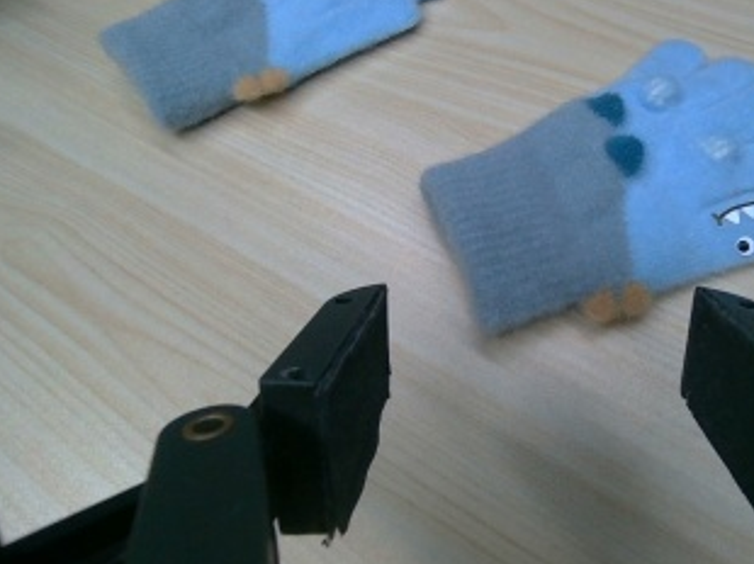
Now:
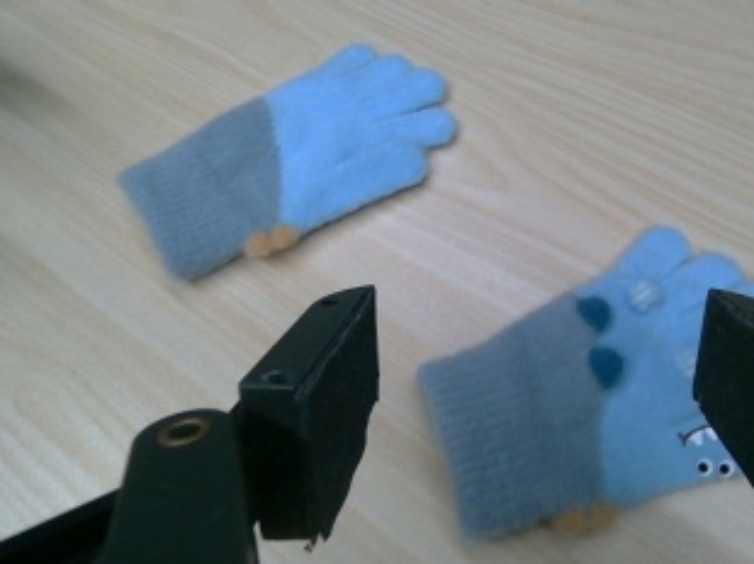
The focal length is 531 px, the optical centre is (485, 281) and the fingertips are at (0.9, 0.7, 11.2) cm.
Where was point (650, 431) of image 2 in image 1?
[681, 213]
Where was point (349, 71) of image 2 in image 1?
out of view
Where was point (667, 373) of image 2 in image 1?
[693, 157]
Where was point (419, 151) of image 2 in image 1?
out of view
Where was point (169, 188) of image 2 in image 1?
[151, 40]
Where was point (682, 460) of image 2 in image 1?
[719, 239]
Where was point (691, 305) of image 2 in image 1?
[713, 99]
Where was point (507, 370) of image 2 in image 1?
[517, 167]
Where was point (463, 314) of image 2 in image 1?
[467, 138]
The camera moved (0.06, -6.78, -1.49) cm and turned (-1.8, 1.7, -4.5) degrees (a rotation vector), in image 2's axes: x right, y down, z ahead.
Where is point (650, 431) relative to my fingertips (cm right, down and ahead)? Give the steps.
In image 1: (681, 213)
Lens distortion: small
With the camera's turn undone = (681, 213) rotated by (1.8, -1.7, 4.5) degrees = (669, 212)
Disparity in y = 212 - 431 = -219 px
Pixels from centre = 212 - 281 = -69 px
Depth = (focal length * move down - pixels from centre * move ahead) / disparity = (531 * (-6.78) - (-69) * (-1.49)) / (-219) = (-3600.18 - 102.81) / (-219) = -3702.99 / (-219) = 16.9 cm
Right of the camera = (x - centre x) * depth / focal length = (650 - 485) * 16.9 / 531 = 5.3 cm
Down from the camera = (y - centre y) * depth / focal length = (431 - 281) * 16.9 / 531 = 4.8 cm
Offset = (right, down, depth) - fingertips = (5.3, 4.8, 16.9) - (0.9, 0.7, 11.2) = (4.4, 4.1, 5.7) cm
Would closing now pinch that exact spot? no
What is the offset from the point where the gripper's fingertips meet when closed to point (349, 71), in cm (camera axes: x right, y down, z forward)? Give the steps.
In image 1: out of view, so can't triangulate
Estimated depth ~ 24.0 cm
Right of the camera = (x - centre x) * depth / focal length = (349 - 485) * 24.0 / 531 = -6.1 cm
Down from the camera = (y - centre y) * depth / focal length = (71 - 281) * 24.0 / 531 = -9.5 cm
Offset = (right, down, depth) - fingertips = (-6.1, -9.5, 24.0) - (0.9, 0.7, 11.2) = (-7.0, -10.2, 12.8) cm
Would closing now pinch that exact spot? no
